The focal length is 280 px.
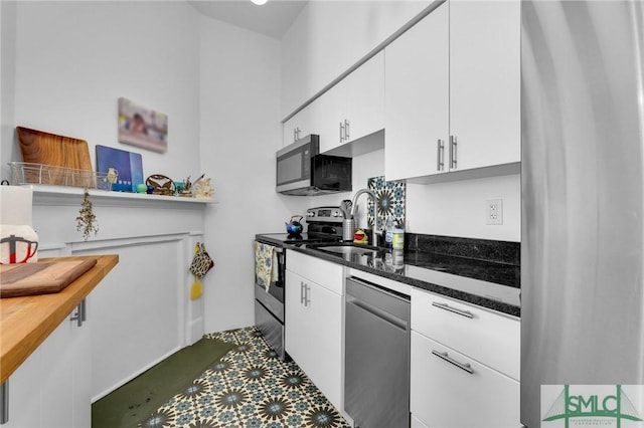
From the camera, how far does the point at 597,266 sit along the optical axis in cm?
49

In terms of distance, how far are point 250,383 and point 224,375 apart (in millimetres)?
225

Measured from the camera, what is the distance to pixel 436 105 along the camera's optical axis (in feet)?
4.38

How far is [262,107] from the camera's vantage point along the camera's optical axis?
9.80ft

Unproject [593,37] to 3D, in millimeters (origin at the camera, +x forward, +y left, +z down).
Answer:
(484, -467, -304)

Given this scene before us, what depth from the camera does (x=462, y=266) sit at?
1.26 m

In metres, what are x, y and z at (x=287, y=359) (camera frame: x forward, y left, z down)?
(2.22, 0.27, 1.15)

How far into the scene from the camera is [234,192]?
283 centimetres

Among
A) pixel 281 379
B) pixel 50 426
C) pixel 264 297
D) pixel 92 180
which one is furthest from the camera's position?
pixel 264 297

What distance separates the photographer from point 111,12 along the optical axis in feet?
6.24

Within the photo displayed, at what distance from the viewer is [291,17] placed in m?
2.72

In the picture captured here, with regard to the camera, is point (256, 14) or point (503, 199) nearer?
point (503, 199)

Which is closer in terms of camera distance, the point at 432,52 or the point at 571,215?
the point at 571,215

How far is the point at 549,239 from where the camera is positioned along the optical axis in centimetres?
55

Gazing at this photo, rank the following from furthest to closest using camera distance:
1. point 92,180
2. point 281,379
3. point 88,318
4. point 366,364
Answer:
1. point 281,379
2. point 92,180
3. point 366,364
4. point 88,318

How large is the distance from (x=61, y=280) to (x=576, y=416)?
1.10 metres

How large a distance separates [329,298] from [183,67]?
235 centimetres

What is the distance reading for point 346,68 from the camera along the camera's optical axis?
1943mm

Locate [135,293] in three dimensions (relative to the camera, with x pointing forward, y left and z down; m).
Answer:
(2.04, 1.36, 0.58)

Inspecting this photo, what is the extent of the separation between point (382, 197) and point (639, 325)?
169 centimetres

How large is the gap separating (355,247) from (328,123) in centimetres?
100

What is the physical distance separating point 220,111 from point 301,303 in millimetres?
2036

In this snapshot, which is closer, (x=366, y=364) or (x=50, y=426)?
(x=50, y=426)
